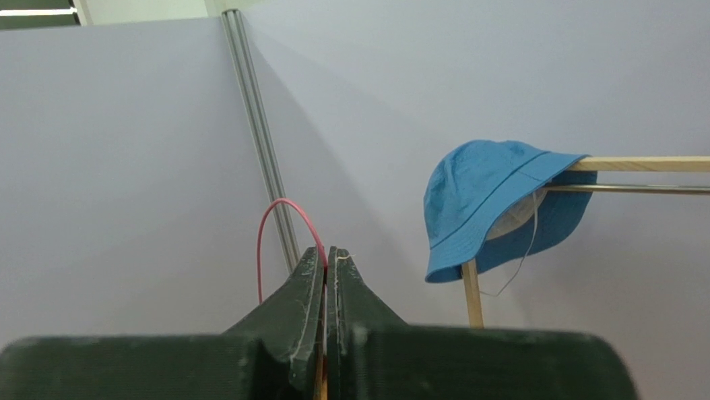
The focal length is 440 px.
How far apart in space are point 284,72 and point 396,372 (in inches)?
40.27

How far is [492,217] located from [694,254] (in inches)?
12.77

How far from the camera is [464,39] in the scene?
0.738m

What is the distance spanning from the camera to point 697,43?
572 millimetres

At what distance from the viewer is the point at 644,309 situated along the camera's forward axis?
0.703 metres

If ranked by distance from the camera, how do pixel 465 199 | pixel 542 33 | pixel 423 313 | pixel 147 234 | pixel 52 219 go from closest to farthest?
pixel 465 199 < pixel 542 33 < pixel 52 219 < pixel 147 234 < pixel 423 313

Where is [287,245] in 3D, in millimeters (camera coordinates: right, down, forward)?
(-183, 123, 1156)

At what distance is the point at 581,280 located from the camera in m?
0.746

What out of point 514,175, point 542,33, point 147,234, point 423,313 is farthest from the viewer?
point 423,313

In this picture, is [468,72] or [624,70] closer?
[624,70]

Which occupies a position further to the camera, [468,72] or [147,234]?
[147,234]

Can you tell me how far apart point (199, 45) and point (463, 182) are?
0.705 m

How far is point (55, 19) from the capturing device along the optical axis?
12.702ft

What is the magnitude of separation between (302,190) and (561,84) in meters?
0.617

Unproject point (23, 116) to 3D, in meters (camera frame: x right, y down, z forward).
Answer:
(-0.568, -0.144, 0.702)

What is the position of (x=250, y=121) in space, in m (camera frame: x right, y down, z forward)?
(-0.262, -0.198, 1.076)

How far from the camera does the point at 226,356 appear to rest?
0.107 ft

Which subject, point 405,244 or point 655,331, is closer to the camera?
point 655,331

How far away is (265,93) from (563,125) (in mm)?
667

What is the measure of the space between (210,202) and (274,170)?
0.193 meters

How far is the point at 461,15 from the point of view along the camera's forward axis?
72.8cm

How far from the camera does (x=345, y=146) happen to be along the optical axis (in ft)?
3.132

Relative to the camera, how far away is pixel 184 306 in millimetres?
935
